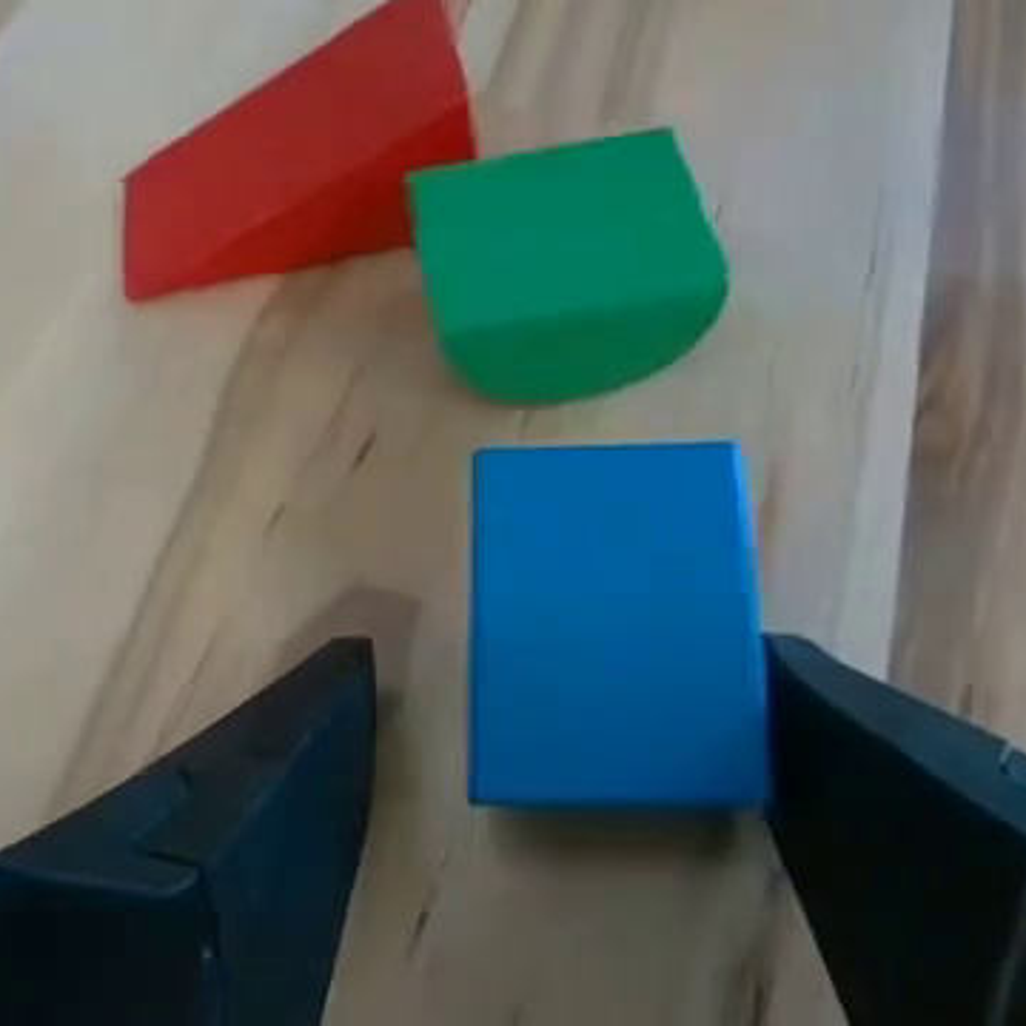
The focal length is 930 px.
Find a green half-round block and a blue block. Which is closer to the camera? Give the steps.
Green half-round block: at (571, 257), depth ≈ 12.2 cm
Blue block: at (611, 619), depth ≈ 9.8 cm
Depths: 9.8 < 12.2
Closer: blue block
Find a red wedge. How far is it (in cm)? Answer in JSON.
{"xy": [303, 175], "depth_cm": 14.1}
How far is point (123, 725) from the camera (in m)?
0.119
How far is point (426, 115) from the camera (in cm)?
13.3
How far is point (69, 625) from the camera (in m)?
0.126
